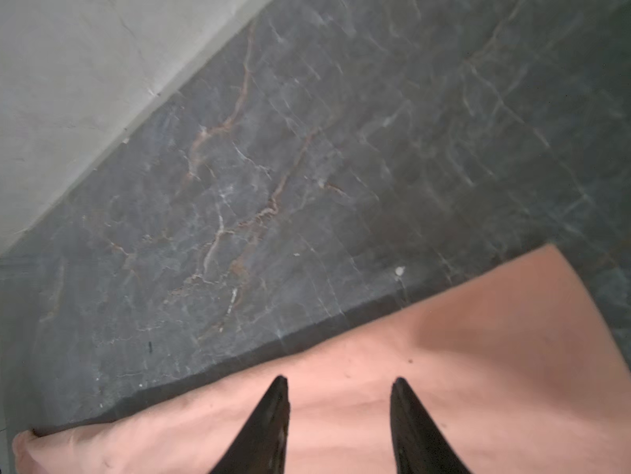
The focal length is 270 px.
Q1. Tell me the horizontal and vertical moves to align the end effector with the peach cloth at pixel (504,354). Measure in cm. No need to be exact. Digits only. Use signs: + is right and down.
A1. 6, -1

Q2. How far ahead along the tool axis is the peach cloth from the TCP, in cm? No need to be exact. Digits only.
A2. 1

